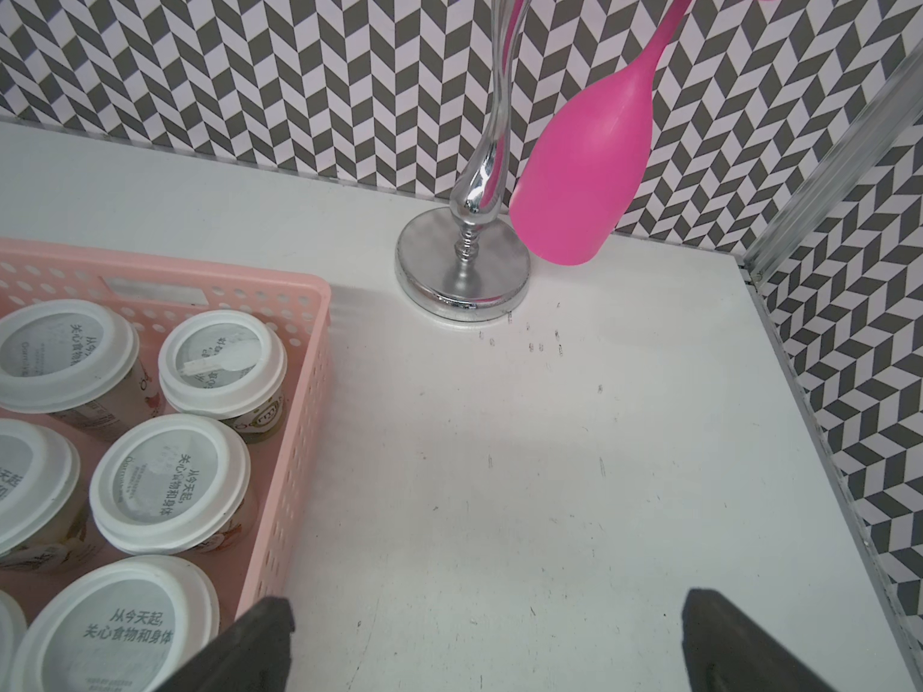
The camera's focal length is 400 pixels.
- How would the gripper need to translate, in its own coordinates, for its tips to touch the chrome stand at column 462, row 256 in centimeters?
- left 0.3 cm, up 0.3 cm and forward 36.9 cm
